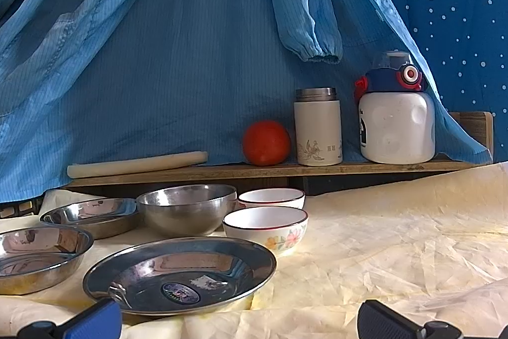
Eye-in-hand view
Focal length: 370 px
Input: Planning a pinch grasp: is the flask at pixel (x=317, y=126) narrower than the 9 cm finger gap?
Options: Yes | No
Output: Yes
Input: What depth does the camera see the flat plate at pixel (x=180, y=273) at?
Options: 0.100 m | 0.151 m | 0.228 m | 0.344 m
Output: 0.344 m
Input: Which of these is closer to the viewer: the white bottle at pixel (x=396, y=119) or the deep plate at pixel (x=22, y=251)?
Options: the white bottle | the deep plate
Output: the deep plate
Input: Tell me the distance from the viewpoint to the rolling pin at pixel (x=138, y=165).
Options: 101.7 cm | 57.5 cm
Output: 57.5 cm
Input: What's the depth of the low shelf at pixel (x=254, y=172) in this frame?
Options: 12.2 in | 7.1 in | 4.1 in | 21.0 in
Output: 21.0 in
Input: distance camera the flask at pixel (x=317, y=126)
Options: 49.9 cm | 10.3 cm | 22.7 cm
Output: 49.9 cm
